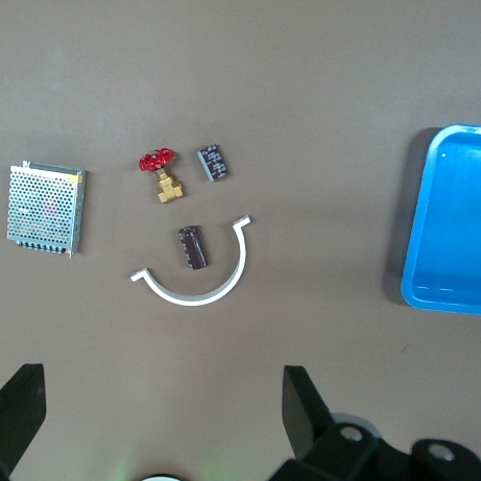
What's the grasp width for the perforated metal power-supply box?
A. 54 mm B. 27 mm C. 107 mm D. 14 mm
C.
